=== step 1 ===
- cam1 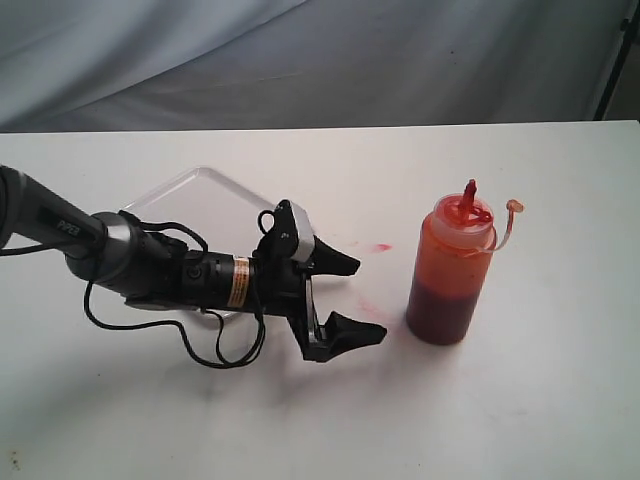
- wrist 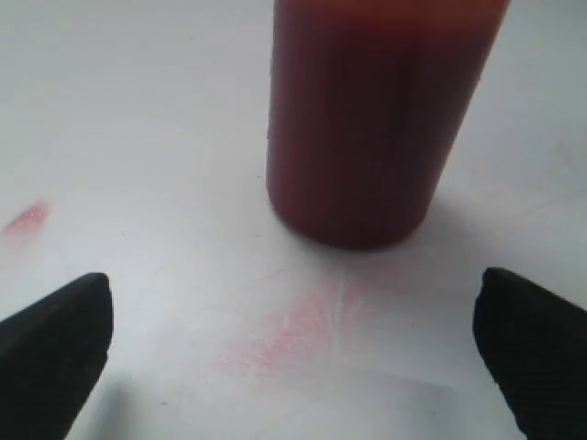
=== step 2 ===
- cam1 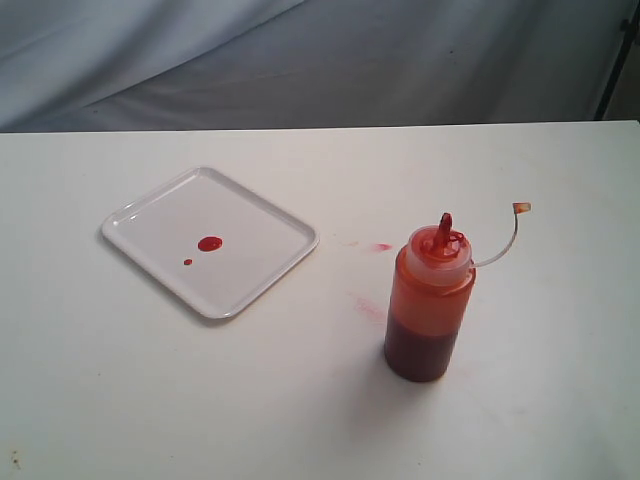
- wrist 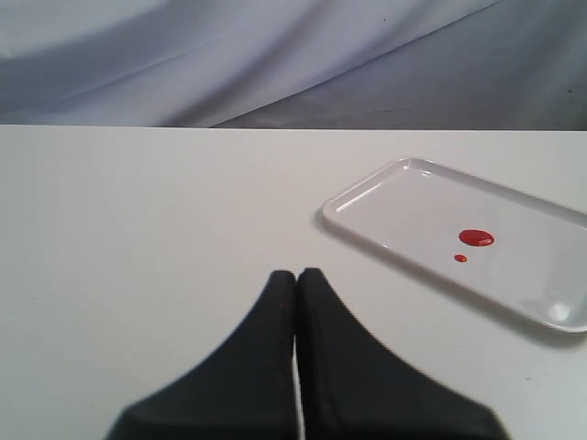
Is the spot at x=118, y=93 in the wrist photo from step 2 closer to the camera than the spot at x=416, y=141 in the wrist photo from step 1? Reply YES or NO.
NO

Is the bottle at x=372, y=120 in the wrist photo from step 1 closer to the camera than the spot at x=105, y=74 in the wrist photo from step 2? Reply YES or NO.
YES

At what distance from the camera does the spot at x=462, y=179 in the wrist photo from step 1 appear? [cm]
21.5

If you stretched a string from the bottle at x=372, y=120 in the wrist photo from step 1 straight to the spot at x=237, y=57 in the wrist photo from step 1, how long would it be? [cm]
16.9

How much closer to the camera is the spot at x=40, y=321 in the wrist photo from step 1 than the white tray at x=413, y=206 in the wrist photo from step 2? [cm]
42.2

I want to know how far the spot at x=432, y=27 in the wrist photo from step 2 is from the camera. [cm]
109.3

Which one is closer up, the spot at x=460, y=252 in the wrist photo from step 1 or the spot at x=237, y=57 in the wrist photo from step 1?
spot at x=460, y=252 in the wrist photo from step 1

